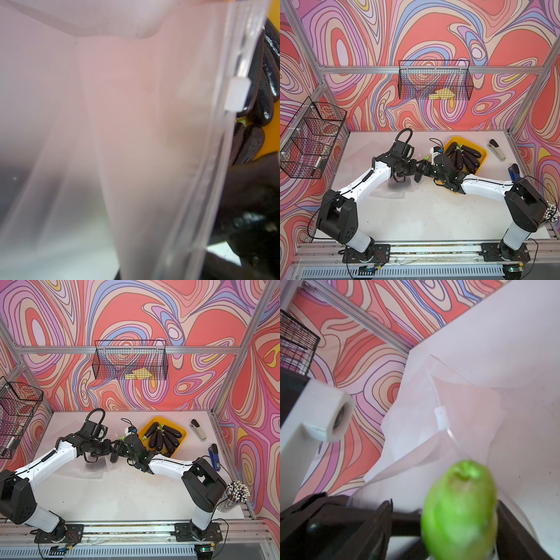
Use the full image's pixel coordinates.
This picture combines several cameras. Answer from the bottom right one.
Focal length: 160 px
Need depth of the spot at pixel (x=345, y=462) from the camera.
Around 57.8cm.
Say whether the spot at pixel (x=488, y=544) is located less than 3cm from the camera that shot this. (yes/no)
No.
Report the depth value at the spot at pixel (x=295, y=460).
Around 10.6cm.
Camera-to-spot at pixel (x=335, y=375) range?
Around 57.2cm.
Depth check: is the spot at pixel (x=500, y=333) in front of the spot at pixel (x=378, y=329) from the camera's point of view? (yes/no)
Yes.
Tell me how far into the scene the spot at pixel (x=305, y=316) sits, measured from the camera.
Around 53.3cm.
